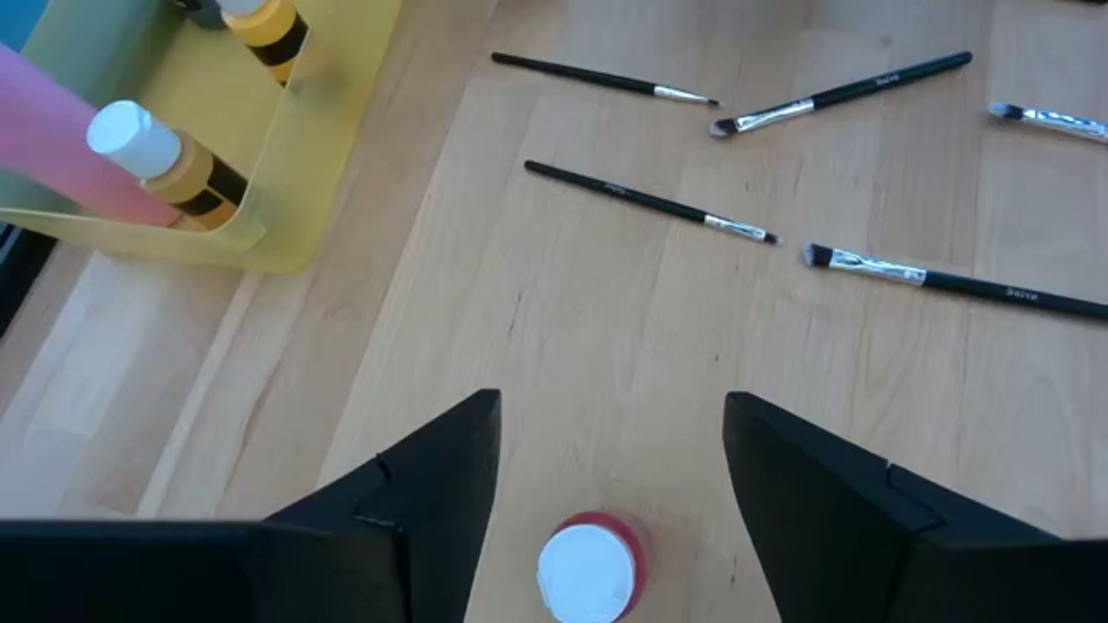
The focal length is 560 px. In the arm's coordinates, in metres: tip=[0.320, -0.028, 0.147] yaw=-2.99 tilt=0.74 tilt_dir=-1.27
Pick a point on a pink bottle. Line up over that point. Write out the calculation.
Pink bottle: pixel (47, 115)
Spot straight below the gripper: (631, 486)
Error right in the picture ≈ -0.270 m
Error up in the picture ≈ 0.170 m
Picture right, in the arm's axes = (cos(yaw), sin(yaw)) = (cos(-2.99), sin(-2.99)) = (-0.989, -0.151)
Picture up, in the arm's axes = (-sin(yaw), cos(yaw)) = (0.151, -0.989)
Move = error right × picture right + error up × picture up = -0.270 × (-0.989, -0.151) + 0.170 × (0.151, -0.989) = (0.293, -0.127) m
Target = tip + move = (0.320, -0.028) + (0.293, -0.127) = (0.613, -0.155) m
Distance to move = √(0.293² + (-0.127)²) = 0.319 m
Already lined up (within 0.02 m)? 0.319 ≥ 0.02, so no
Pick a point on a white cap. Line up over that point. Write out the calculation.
White cap: pixel (128, 137)
Spot straight below the gripper: (631, 486)
Error right in the picture ≈ -0.204 m
Error up in the picture ≈ 0.137 m
Picture right, in the arm's axes = (cos(yaw), sin(yaw)) = (cos(-2.99), sin(-2.99)) = (-0.989, -0.151)
Picture up, in the arm's axes = (-sin(yaw), cos(yaw)) = (0.151, -0.989)
Move = error right × picture right + error up × picture up = -0.204 × (-0.989, -0.151) + 0.137 × (0.151, -0.989) = (0.222, -0.105) m
Target = tip + move = (0.320, -0.028) + (0.222, -0.105) = (0.542, -0.133) m
Distance to move = √(0.222² + (-0.105)²) = 0.246 m
Already lined up (within 0.02 m)? 0.246 ≥ 0.02, so no
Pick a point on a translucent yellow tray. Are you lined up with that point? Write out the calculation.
Translucent yellow tray: pixel (279, 130)
Spot straight below the gripper: (631, 486)
Error right in the picture ≈ -0.162 m
Error up in the picture ≈ 0.165 m
Picture right, in the arm's axes = (cos(yaw), sin(yaw)) = (cos(-2.99), sin(-2.99)) = (-0.989, -0.151)
Picture up, in the arm's axes = (-sin(yaw), cos(yaw)) = (0.151, -0.989)
Move = error right × picture right + error up × picture up = -0.162 × (-0.989, -0.151) + 0.165 × (0.151, -0.989) = (0.185, -0.139) m
Target = tip + move = (0.320, -0.028) + (0.185, -0.139) = (0.505, -0.167) m
Distance to move = √(0.185² + (-0.139)²) = 0.231 m
Lined up (within 0.02 m)? 0.231 ≥ 0.02, so no
